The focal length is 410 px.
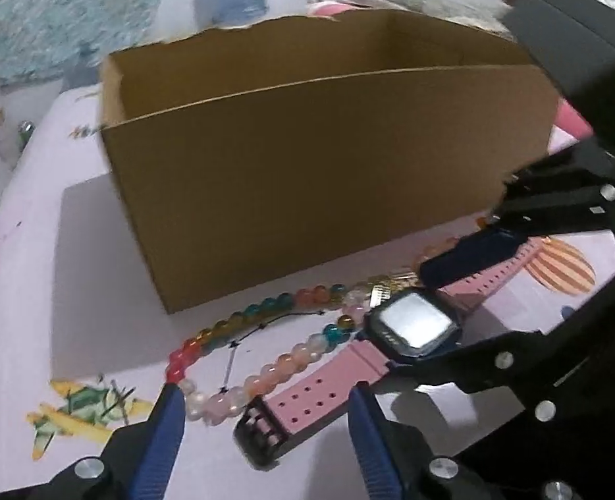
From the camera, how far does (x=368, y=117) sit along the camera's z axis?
0.19 metres

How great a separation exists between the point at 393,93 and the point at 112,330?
0.639ft

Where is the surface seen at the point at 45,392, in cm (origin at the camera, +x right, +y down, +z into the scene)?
(-13.8, 7.4, 17.2)

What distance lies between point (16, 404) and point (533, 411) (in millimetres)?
239

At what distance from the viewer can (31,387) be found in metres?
0.17

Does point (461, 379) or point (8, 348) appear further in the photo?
point (8, 348)

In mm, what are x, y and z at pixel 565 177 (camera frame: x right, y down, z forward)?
(121, -37, 159)

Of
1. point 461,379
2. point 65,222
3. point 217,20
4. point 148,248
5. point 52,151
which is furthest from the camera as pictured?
point 217,20

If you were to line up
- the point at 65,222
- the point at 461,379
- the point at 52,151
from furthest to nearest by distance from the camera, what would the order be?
1. the point at 52,151
2. the point at 65,222
3. the point at 461,379

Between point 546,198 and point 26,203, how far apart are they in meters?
0.41

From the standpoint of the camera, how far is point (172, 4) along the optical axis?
1717 mm

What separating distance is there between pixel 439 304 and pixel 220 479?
0.435 feet

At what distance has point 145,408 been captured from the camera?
170 millimetres

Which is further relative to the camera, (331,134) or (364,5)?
(364,5)

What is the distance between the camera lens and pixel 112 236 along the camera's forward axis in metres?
0.27

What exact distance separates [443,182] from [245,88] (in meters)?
0.22

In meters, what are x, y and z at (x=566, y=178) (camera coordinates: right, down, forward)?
(0.122, -0.036, 0.160)

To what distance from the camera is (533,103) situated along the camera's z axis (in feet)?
0.76

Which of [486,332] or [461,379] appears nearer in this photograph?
[461,379]

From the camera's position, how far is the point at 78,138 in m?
0.43

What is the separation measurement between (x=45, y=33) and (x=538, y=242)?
213.2 centimetres

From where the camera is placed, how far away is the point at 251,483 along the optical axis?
5.70 inches

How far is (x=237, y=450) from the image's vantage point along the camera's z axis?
0.15 metres
